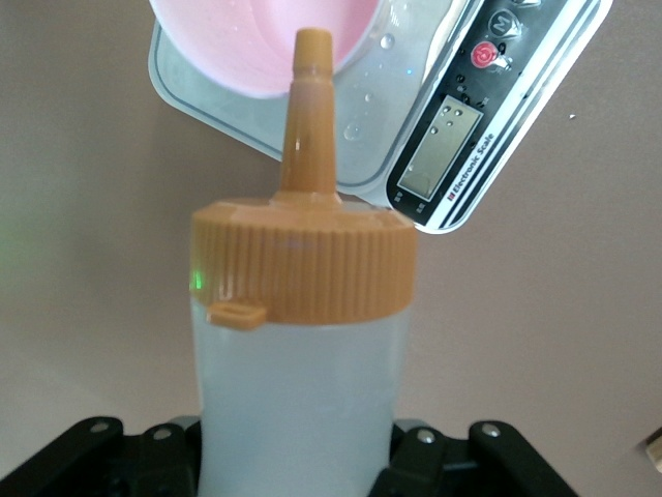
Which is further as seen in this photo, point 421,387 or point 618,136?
point 421,387

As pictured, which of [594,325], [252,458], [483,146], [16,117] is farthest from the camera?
[16,117]

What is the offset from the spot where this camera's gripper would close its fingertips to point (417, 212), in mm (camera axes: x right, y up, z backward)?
(60, 82, -71)

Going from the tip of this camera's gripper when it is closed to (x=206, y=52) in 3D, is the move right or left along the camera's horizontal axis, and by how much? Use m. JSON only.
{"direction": "left", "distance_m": 0.032}

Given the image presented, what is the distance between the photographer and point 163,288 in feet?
1.099

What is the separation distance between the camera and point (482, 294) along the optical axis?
0.881 ft

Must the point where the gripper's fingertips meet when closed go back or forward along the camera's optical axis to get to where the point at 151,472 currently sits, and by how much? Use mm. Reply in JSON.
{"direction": "back", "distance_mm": 71}

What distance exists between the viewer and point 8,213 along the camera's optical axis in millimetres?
343

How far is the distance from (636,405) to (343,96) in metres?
0.285

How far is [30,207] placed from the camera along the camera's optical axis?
1.097 feet

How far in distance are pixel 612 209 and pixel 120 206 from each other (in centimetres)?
33.8

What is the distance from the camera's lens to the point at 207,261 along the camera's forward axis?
77 millimetres

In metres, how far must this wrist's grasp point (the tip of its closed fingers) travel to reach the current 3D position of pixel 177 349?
0.239

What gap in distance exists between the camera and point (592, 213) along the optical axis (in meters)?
0.232

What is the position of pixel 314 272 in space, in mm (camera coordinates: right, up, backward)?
(-3, -4, -72)

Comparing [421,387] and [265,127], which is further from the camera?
[421,387]

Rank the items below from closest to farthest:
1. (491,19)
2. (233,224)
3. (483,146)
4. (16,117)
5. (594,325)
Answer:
(233,224), (491,19), (483,146), (594,325), (16,117)

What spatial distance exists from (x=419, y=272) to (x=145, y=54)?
230 millimetres

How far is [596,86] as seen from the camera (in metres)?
0.206

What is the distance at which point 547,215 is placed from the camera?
238 mm

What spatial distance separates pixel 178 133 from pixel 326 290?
0.243m

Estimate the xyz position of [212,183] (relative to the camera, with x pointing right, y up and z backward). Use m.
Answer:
(-0.086, 0.047, -0.284)

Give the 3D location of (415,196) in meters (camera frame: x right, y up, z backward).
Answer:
(0.047, 0.031, -0.231)

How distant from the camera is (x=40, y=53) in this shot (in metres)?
0.274

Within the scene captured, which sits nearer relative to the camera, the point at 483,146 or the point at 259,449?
the point at 259,449

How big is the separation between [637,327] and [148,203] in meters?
0.349

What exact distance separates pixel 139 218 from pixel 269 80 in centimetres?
21.7
